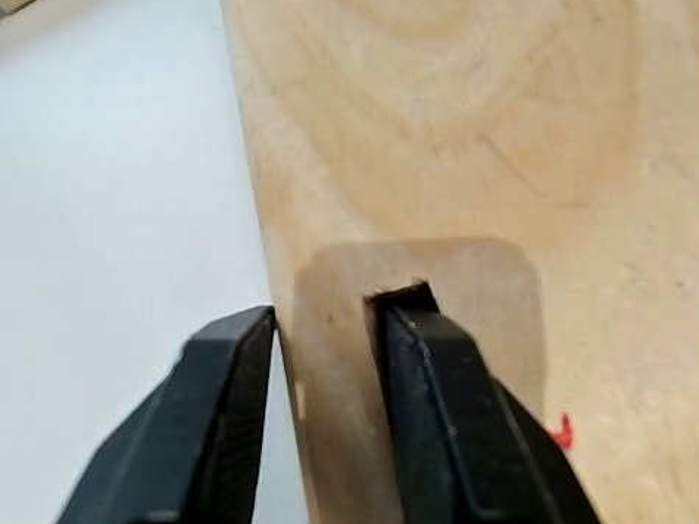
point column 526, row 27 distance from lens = 11 centimeters
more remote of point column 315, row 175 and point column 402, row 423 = point column 315, row 175
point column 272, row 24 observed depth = 12 centimeters
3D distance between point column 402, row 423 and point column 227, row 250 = 6 centimeters
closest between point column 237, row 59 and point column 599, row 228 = point column 599, row 228
